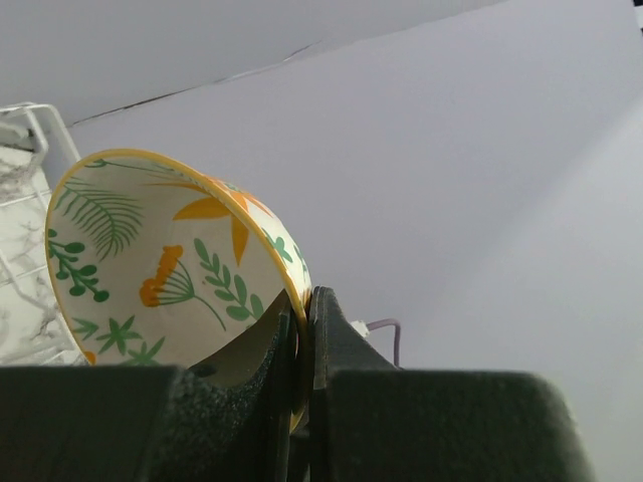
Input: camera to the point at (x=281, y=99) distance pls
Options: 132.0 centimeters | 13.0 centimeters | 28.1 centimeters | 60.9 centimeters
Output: 60.9 centimeters
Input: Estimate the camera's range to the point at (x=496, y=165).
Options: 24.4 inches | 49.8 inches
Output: 24.4 inches
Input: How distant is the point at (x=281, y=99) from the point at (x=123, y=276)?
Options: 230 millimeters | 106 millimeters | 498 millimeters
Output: 498 millimeters
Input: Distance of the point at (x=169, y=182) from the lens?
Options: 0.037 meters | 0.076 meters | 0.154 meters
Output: 0.154 meters
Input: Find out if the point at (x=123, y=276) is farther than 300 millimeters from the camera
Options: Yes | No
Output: No
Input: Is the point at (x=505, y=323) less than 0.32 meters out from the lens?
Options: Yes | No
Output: No
